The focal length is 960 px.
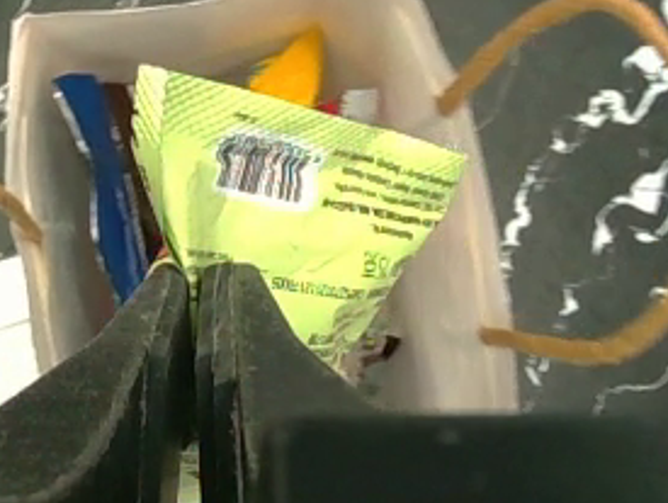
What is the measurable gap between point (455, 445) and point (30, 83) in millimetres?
207

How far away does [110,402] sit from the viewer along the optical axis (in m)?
0.087

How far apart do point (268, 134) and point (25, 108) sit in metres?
0.102

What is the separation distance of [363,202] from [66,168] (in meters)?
0.113

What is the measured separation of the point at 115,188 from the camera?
240mm

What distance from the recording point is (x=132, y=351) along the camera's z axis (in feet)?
0.335

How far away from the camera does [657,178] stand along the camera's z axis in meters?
0.447

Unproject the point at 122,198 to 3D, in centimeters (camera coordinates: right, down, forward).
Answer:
(-5.4, -1.4, 24.2)

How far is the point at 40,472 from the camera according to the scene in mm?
69

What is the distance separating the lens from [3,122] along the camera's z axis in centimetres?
40.8

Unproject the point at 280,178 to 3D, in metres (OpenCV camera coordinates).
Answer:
(-0.008, -0.011, 0.145)

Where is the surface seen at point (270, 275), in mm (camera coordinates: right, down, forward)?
(-10, 4, 149)

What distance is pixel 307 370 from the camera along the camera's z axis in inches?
3.84

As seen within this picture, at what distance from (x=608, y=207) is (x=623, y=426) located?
1.393ft

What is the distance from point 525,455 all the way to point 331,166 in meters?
0.116

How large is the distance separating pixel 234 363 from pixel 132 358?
1.1 centimetres

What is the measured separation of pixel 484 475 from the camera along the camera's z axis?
34mm

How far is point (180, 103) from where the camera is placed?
0.446 feet
